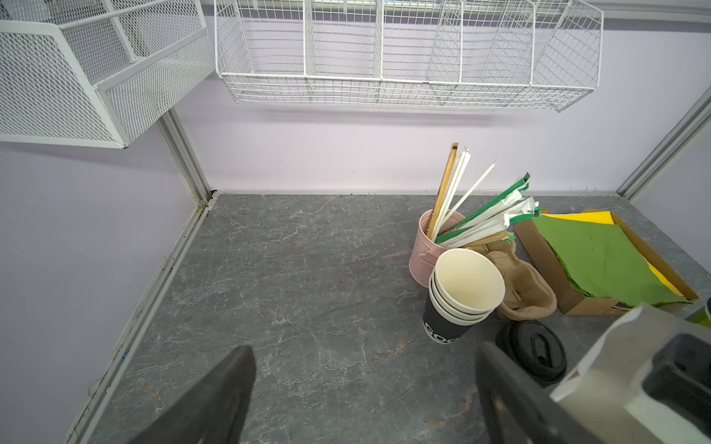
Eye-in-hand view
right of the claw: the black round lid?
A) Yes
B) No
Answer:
A
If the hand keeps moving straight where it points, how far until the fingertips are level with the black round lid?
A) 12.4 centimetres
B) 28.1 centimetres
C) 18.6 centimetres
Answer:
C
